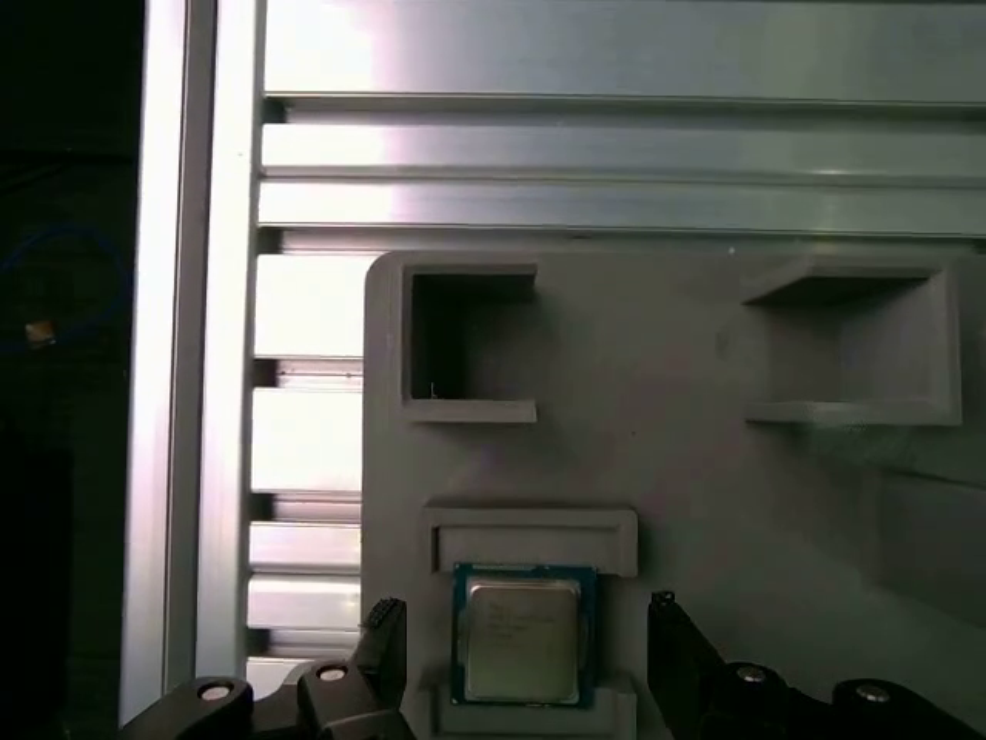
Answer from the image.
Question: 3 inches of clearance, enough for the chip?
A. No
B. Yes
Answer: B

